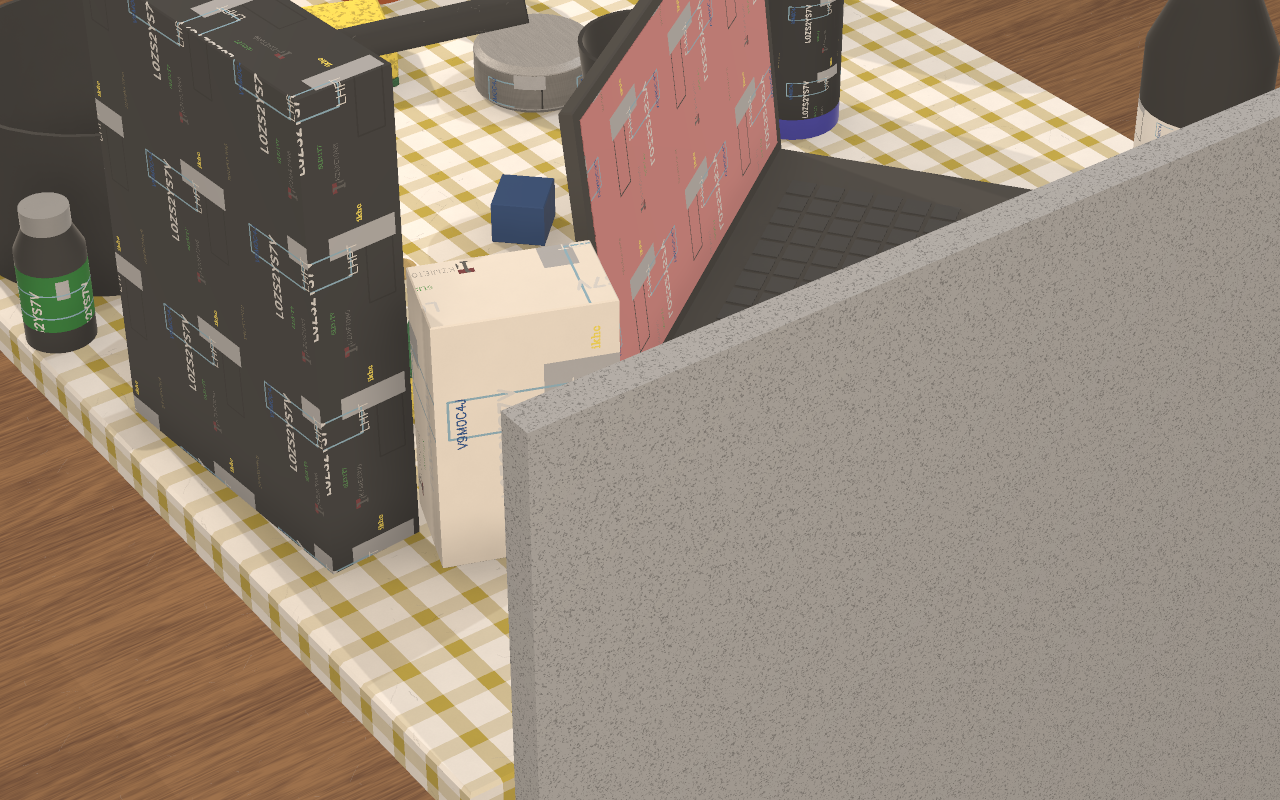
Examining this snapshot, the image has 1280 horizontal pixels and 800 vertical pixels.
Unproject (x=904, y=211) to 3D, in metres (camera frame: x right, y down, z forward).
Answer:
(0.168, -0.120, 1.818)

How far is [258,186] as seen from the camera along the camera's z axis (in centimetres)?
143.5

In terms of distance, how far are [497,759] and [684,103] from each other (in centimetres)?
44.9

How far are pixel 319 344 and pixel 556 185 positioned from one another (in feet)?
1.451

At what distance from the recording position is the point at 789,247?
70.23 inches

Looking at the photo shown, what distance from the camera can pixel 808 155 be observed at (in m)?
1.877

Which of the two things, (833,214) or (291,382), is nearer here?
(291,382)

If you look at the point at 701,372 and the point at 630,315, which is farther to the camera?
the point at 630,315

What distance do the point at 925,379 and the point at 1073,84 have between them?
7.147 ft

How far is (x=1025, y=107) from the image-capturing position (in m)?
1.952

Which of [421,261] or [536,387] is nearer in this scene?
[536,387]

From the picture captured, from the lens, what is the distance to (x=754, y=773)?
1.401 metres

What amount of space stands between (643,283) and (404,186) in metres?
0.285

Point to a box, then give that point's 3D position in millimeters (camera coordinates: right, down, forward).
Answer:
(263, 258), at (-192, -72, 1461)

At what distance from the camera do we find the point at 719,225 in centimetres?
177.0

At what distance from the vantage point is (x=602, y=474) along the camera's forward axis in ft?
4.036

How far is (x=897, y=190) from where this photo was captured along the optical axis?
72.47 inches

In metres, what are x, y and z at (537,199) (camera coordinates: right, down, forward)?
(-0.064, -0.126, 1.801)
